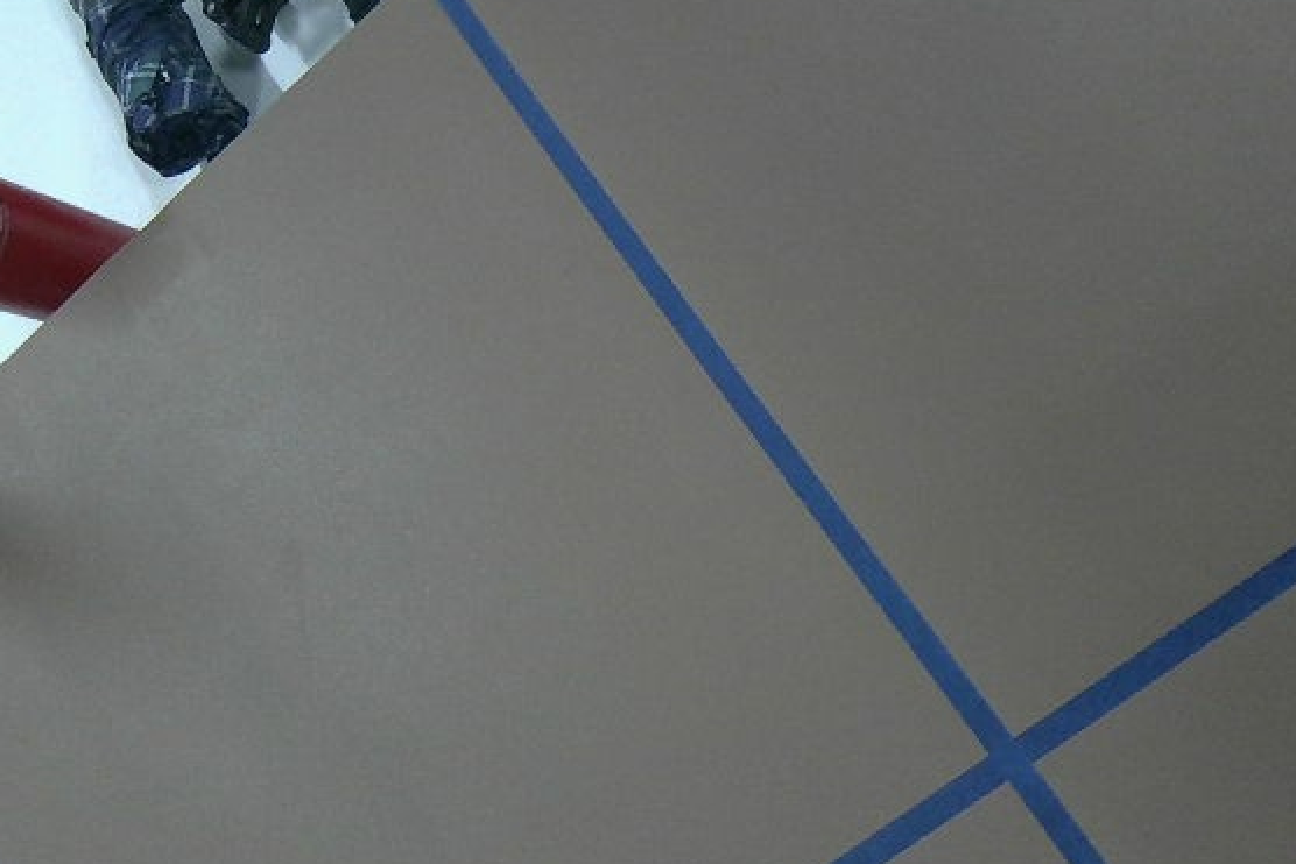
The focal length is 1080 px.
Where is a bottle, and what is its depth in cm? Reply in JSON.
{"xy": [33, 245], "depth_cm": 52.7}
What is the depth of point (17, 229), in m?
0.519
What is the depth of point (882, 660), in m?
0.386
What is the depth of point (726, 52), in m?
0.425
